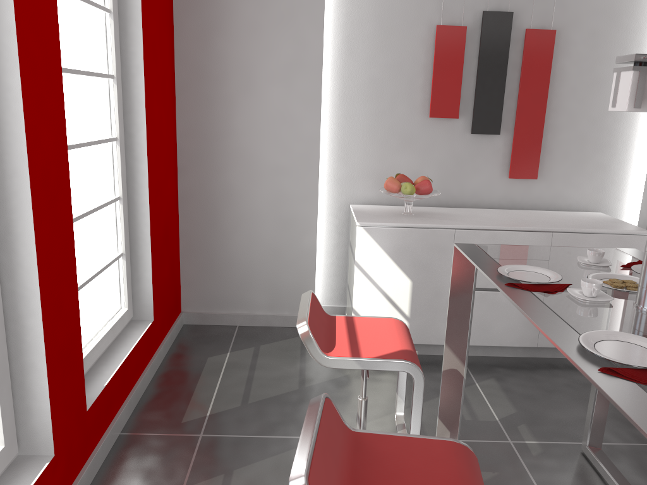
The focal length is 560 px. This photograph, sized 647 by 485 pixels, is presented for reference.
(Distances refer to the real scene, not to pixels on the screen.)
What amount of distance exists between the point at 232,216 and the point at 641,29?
3.06 metres

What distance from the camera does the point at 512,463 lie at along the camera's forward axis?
8.40 ft

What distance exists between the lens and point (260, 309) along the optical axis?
401cm

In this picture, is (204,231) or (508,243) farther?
(204,231)

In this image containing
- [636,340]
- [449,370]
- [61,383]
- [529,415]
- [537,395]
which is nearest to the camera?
[636,340]

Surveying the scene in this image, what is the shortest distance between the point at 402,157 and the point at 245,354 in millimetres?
1740

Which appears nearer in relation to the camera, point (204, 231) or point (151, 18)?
point (151, 18)

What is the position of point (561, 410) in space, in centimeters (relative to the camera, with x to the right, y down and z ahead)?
(129, 91, 303)

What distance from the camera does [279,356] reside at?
3555 mm

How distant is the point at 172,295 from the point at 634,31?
3.59 m

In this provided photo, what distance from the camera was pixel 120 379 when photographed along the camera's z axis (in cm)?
272

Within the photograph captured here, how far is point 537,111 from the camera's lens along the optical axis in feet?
12.7

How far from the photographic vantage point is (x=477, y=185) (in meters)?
4.03

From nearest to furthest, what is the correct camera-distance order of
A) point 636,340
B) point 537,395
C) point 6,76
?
1. point 636,340
2. point 6,76
3. point 537,395

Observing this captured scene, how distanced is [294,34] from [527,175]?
1879 millimetres

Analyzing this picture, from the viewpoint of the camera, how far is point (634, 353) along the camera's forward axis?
137cm

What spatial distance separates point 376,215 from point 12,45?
2.36 metres

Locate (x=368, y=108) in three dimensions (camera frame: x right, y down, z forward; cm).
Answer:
(31, -93, 389)

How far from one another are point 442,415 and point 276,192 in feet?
6.15

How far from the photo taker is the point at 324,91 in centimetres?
386

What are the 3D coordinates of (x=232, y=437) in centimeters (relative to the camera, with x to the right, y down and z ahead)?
(-44, 93, 268)

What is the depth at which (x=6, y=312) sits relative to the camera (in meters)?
1.89

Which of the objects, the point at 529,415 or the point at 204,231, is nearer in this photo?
the point at 529,415
